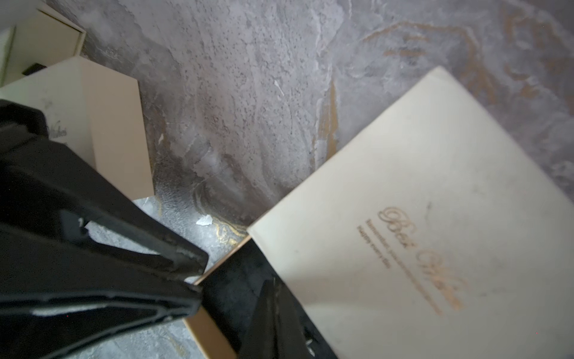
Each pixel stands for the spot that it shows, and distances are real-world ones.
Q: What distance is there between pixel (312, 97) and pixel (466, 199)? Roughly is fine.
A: Straight line: 8 centimeters.
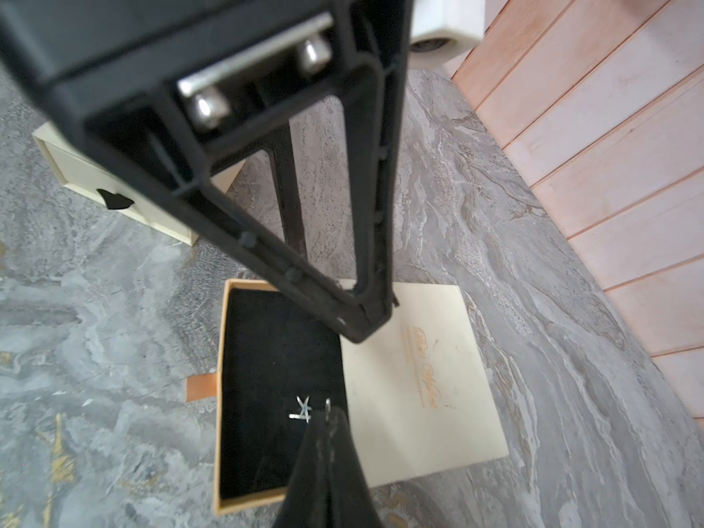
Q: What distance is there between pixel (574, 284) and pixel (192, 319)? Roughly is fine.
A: Straight line: 37 centimeters.
